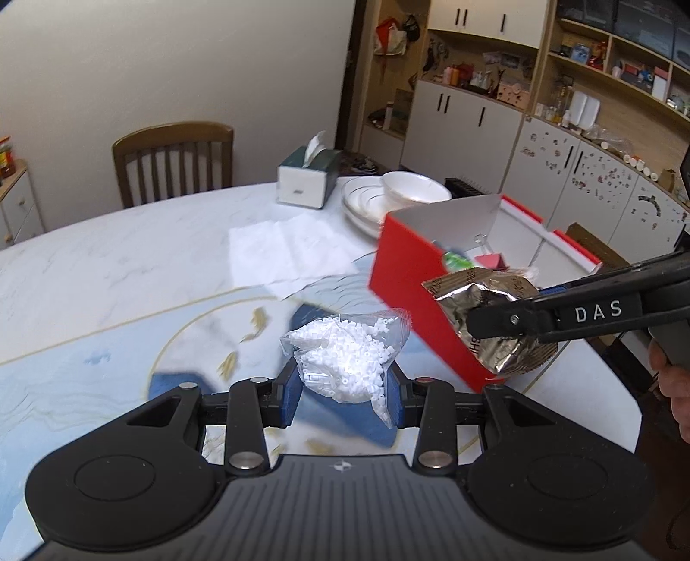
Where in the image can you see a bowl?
(406, 190)

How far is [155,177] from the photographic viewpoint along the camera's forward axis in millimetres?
1011

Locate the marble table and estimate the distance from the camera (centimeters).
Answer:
[130,268], 38.5 centimeters

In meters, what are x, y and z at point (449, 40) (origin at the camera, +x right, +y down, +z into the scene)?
(0.901, -2.063, 1.995)

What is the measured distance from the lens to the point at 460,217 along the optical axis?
454 millimetres

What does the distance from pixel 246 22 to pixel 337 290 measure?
108.6 cm

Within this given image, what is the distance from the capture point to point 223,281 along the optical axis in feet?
1.295

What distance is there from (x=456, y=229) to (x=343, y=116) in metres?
2.982

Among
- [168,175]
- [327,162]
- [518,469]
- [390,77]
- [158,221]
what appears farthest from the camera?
[390,77]

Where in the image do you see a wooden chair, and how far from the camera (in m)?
[176,135], 0.939 m

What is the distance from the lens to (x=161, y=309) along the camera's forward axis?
1.119ft

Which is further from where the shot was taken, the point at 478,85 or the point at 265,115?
the point at 478,85

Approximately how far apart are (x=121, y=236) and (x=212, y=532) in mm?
540

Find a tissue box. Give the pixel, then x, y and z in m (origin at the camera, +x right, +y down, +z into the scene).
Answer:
(308,177), at (-0.056, -0.190, 0.534)

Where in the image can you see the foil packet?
(486,299)

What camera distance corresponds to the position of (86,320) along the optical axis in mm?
304

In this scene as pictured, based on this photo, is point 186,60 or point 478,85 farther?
point 478,85

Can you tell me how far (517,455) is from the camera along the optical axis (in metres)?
0.055

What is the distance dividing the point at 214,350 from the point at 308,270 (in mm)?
170

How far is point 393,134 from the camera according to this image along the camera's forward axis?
263.8 centimetres

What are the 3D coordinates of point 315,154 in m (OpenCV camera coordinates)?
(-0.049, -0.246, 0.559)

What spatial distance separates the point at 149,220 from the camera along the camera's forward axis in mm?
483
